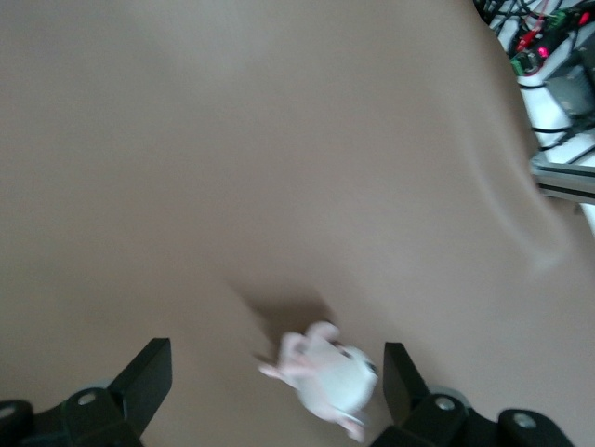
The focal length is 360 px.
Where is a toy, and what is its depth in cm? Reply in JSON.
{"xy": [333, 377], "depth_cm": 58.5}
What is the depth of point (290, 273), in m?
0.60
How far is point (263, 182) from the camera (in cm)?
55.8
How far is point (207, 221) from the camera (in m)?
0.57
